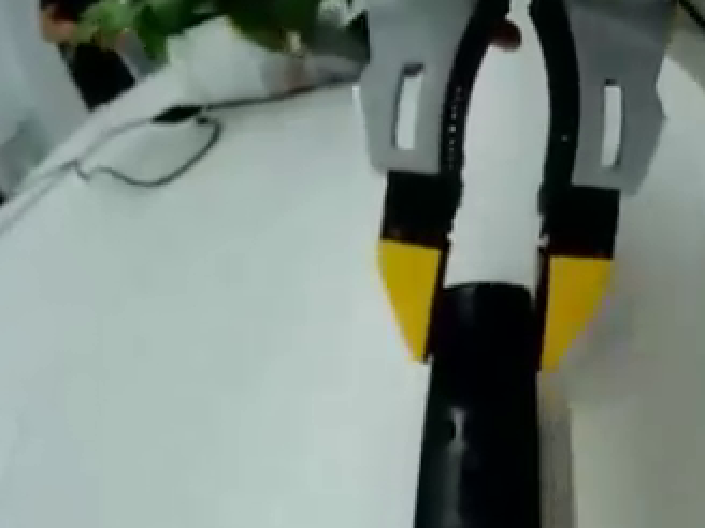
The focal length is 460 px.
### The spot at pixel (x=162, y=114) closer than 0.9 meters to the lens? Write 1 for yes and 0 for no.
1

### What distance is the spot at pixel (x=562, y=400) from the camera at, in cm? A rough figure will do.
around 18 centimeters

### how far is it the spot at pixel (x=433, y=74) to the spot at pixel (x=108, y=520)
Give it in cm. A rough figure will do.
around 25 centimeters

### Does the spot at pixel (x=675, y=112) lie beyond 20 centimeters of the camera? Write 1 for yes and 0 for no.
1

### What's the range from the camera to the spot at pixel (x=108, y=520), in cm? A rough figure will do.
around 19 centimeters

